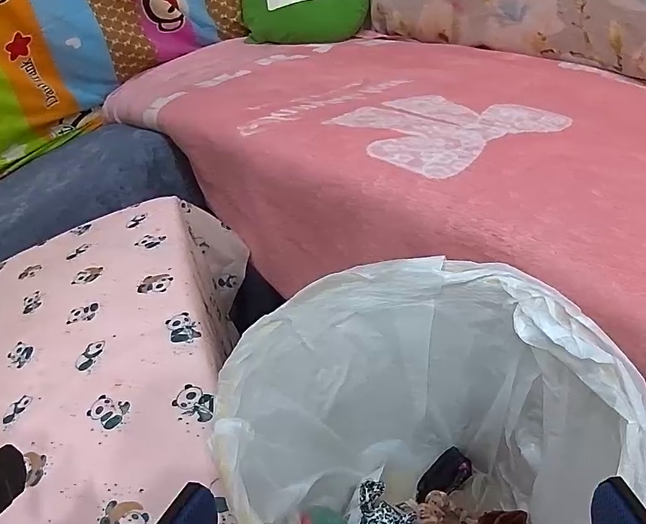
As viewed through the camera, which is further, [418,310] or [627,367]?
[418,310]

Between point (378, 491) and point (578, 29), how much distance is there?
0.92 m

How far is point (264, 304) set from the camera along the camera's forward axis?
70.9 cm

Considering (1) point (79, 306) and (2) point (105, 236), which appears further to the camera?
(2) point (105, 236)

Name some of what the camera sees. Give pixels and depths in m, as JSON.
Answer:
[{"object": "pink blanket", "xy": [627, 229], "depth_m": 0.323}, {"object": "pink panda-print table", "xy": [28, 379], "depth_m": 0.335}, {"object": "white plastic liner", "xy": [439, 379], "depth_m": 0.383}]

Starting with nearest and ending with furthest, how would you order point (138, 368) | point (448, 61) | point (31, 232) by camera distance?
point (138, 368) → point (31, 232) → point (448, 61)

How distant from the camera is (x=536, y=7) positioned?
2.666ft

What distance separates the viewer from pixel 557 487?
27.2cm

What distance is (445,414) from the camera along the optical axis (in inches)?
15.88

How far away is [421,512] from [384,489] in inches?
2.79

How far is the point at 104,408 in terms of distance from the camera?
294 millimetres

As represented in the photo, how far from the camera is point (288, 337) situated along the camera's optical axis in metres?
0.32

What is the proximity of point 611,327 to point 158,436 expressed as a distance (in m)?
0.30

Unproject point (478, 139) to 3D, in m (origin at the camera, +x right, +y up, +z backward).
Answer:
(0.164, 0.140, -0.482)

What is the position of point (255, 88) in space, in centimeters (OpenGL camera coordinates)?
(-12.7, 31.3, -79.1)

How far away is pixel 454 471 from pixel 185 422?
26.3 cm

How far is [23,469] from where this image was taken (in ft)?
0.46

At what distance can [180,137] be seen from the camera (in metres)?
0.76
